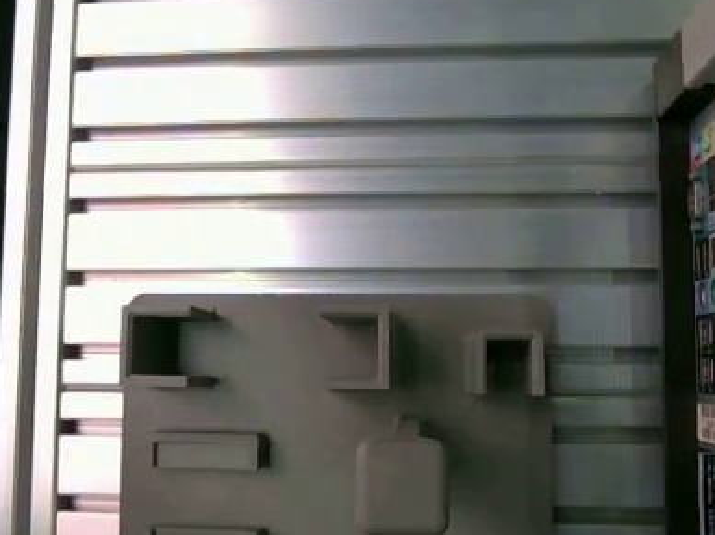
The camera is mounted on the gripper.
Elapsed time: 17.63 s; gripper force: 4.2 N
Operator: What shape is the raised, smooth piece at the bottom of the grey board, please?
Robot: A square with rounded corners
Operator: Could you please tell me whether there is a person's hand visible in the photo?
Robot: No, there is no hand visible in the photo.
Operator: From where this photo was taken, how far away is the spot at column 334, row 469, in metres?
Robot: 0.358m from the camera.
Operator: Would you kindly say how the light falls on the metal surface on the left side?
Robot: Very bright, with overexposed glare
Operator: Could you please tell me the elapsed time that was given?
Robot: 17.63 s
